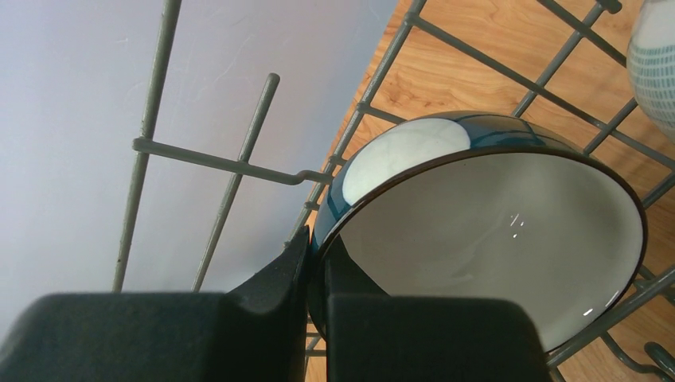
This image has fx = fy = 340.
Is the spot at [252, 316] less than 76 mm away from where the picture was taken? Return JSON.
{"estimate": true}

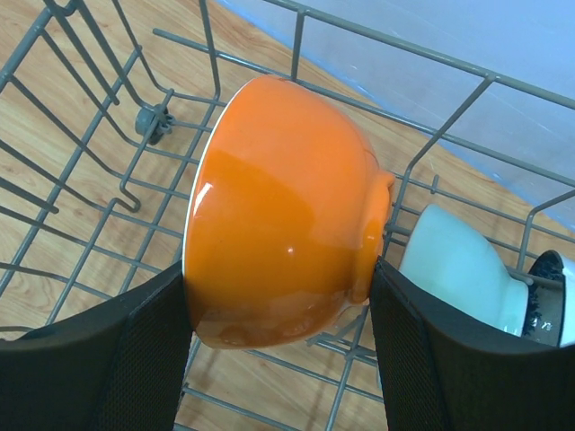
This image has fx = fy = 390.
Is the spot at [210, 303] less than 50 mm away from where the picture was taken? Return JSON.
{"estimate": false}

